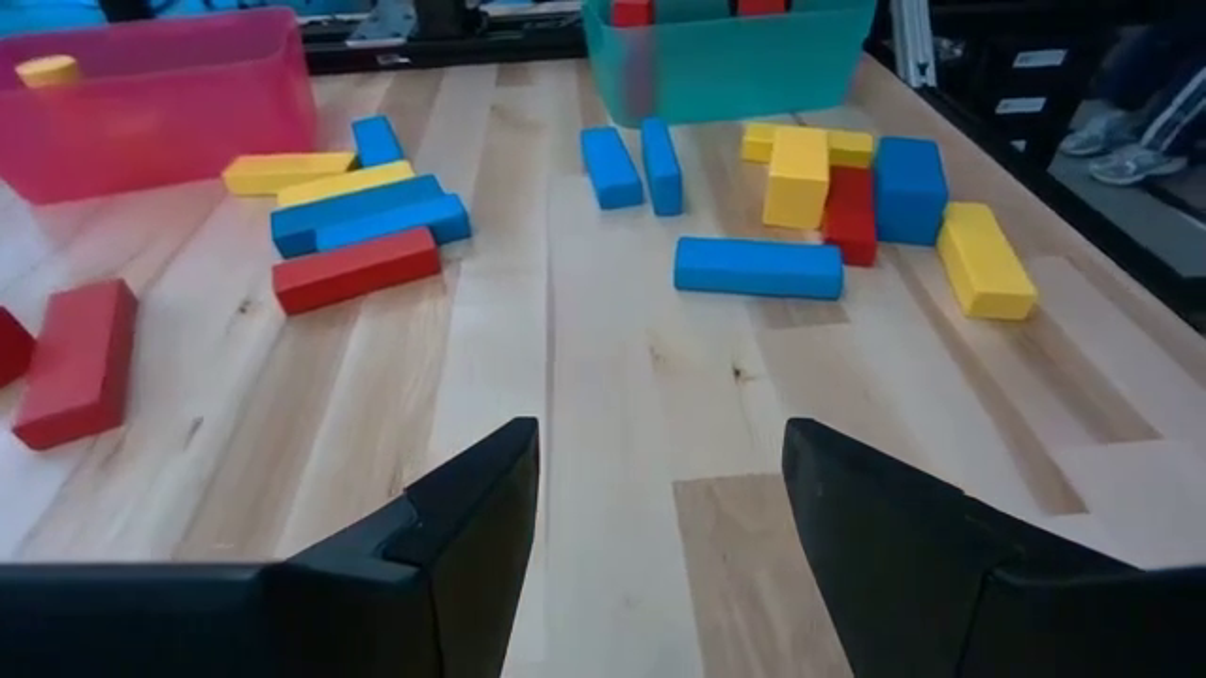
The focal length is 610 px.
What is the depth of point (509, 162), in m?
0.391
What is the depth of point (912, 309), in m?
0.271
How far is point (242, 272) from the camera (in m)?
0.312
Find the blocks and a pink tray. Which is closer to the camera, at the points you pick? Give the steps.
Blocks: at (758, 266), depth ≈ 27.6 cm
Pink tray: at (153, 113), depth ≈ 35.6 cm
Comparison: 27.6 < 35.6
Answer: blocks
